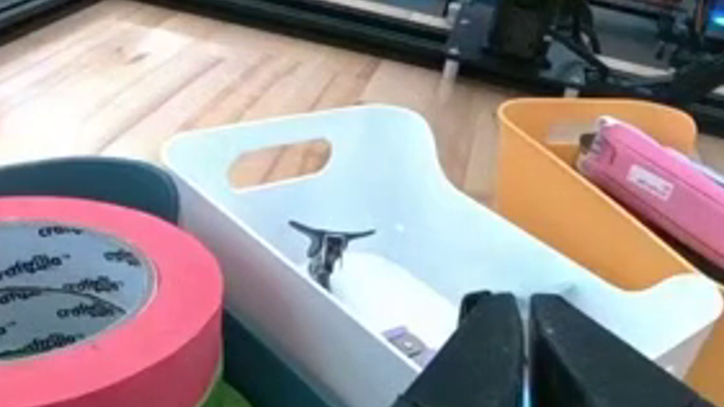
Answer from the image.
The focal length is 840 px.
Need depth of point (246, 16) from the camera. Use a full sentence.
Relative to the camera, point (246, 16) sits at a depth of 0.768 m.

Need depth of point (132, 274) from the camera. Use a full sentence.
Relative to the camera, point (132, 274) sits at a depth of 0.266 m.

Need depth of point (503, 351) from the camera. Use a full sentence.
Relative to the camera, point (503, 351) sits at a depth of 0.086 m.

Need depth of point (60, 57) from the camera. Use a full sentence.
Relative to the camera, point (60, 57) sits at a depth of 0.620 m.

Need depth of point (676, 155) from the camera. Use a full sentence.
Relative to the camera, point (676, 155) sits at a depth of 0.428 m.

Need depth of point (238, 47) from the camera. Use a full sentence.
Relative to the camera, point (238, 47) sits at a depth of 0.701 m.

